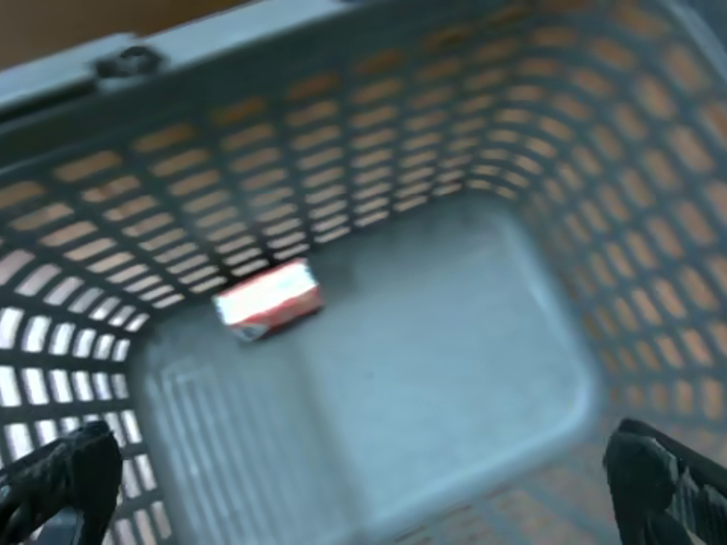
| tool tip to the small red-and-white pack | 283 mm |
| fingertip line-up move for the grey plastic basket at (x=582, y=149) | 141 mm right, then 5 mm up |
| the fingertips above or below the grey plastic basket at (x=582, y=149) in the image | below |
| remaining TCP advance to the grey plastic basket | 252 mm |
